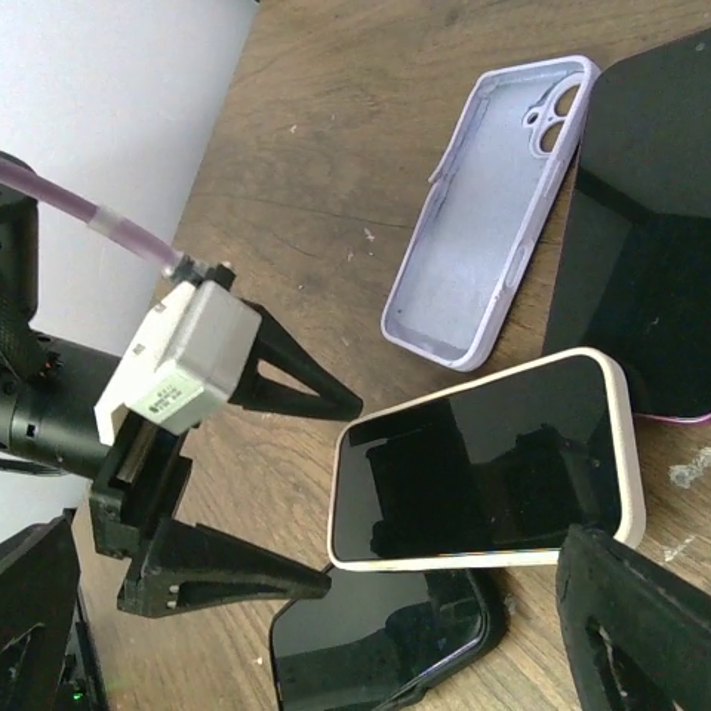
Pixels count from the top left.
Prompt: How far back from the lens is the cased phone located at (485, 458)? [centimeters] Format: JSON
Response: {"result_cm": 23.1}

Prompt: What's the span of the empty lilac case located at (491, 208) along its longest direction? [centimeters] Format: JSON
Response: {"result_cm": 15.3}

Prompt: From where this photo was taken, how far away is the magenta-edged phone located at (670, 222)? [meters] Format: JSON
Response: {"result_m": 0.207}

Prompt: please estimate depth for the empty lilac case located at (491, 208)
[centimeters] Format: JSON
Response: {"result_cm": 28.7}

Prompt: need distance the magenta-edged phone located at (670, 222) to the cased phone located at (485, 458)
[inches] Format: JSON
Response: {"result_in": 4.3}

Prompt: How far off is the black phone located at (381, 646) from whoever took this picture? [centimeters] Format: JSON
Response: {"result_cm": 26.3}

